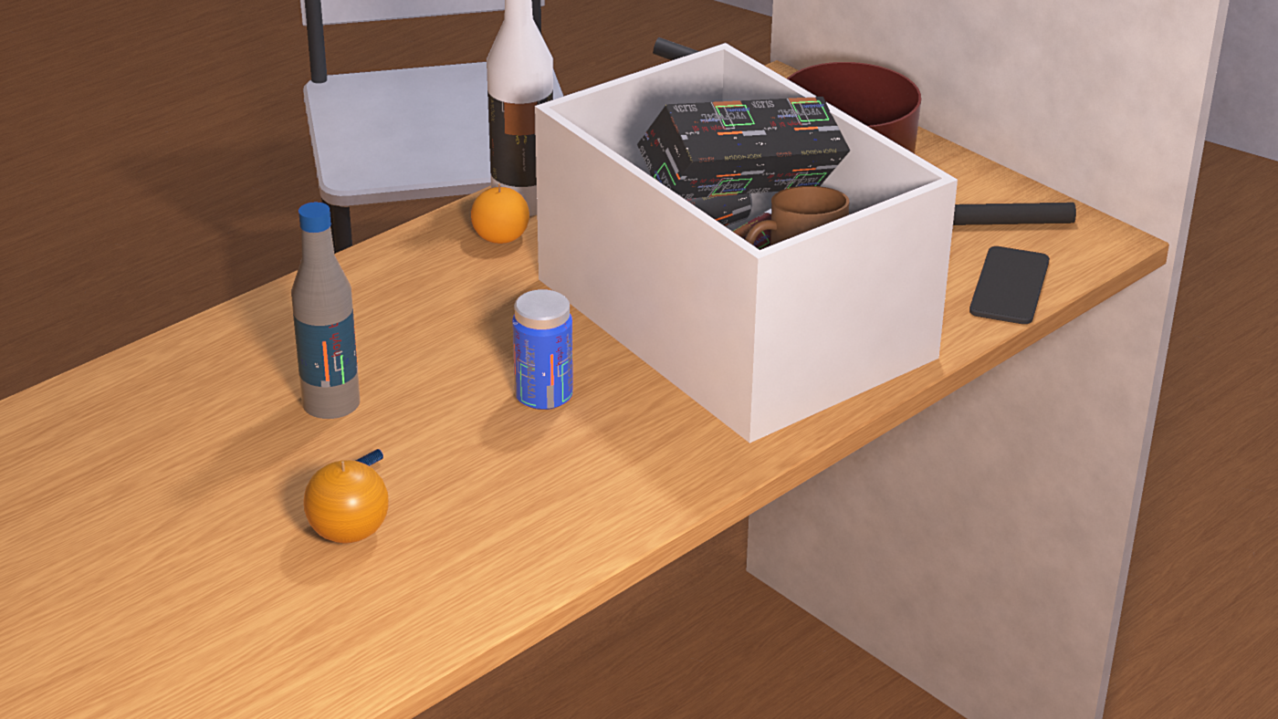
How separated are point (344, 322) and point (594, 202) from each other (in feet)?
0.995

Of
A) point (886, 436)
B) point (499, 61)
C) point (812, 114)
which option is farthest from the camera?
point (886, 436)

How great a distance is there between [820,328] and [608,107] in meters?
0.380

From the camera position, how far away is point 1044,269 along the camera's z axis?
8.084ft

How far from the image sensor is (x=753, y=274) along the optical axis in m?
2.093

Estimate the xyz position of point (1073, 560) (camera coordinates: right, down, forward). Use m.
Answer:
(0.572, 0.265, 2.858)

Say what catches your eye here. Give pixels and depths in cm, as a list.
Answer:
- jar [542, 349]: 219.7 cm
- box [743, 146]: 223.2 cm

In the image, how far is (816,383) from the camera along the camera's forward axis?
2.223 m

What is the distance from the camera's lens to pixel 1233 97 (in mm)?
4510

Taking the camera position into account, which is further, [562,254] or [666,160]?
[562,254]

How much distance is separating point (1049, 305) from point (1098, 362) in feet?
0.978

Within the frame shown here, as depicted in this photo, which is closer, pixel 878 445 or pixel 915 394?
pixel 915 394

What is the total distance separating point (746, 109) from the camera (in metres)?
2.265

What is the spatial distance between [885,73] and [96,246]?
2.044 metres

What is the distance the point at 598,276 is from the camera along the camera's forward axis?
2340mm

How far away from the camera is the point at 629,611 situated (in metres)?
3.342

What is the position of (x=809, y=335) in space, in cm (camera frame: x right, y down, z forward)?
(17.1, -2.4, 217.9)

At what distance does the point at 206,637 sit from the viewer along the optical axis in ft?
6.415
